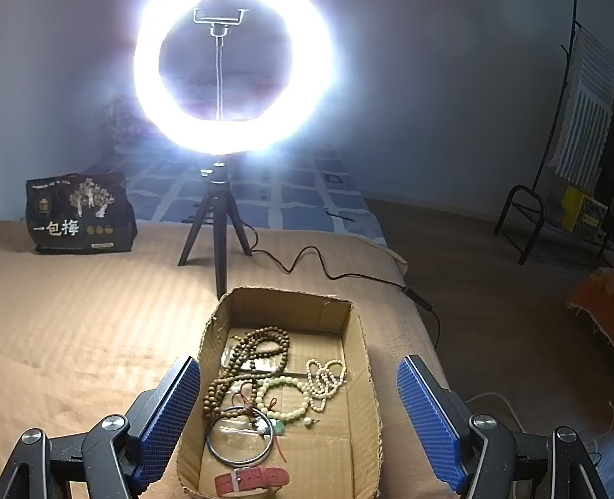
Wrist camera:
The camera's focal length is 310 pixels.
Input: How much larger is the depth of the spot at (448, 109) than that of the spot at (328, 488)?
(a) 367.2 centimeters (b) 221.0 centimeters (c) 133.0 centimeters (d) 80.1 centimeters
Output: c
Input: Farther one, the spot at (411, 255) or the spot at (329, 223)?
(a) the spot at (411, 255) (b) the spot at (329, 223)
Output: a
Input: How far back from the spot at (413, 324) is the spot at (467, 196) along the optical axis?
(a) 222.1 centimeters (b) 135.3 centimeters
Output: b
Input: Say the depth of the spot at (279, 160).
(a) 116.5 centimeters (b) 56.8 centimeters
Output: a
